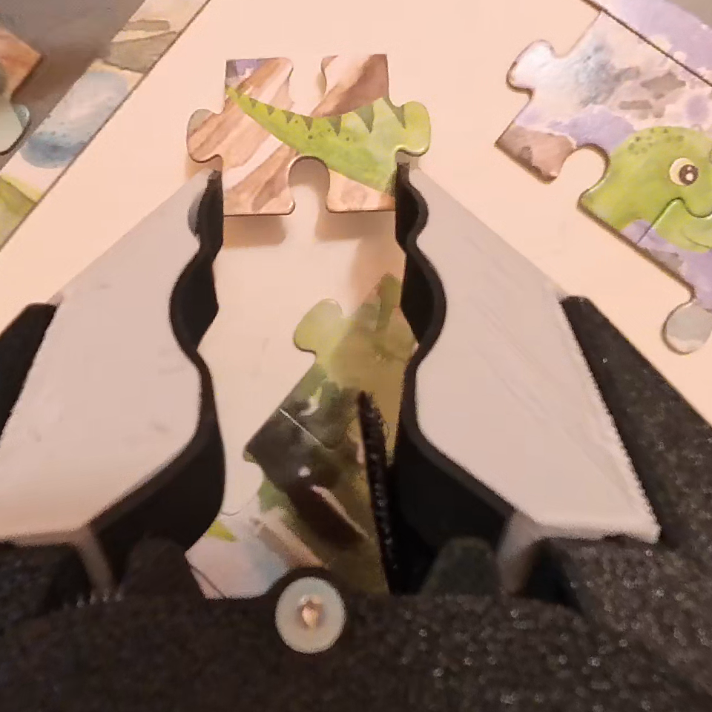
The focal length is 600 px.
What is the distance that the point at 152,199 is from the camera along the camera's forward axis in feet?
0.535

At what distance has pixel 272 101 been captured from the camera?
0.488 ft

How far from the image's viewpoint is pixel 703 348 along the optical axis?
163 millimetres

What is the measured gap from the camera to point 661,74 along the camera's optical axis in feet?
0.510

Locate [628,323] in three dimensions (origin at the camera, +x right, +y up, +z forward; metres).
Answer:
(0.071, 0.011, 0.163)

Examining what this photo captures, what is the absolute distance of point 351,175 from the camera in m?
0.150

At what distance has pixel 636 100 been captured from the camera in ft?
0.512

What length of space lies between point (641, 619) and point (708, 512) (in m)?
0.016

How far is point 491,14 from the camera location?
0.508 ft

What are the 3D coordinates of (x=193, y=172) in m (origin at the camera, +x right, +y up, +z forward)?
(-0.047, 0.054, 0.162)

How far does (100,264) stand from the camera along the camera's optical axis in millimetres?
97

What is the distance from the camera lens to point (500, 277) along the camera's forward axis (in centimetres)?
9.8

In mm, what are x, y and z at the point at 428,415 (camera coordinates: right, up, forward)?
(9, -6, 78)
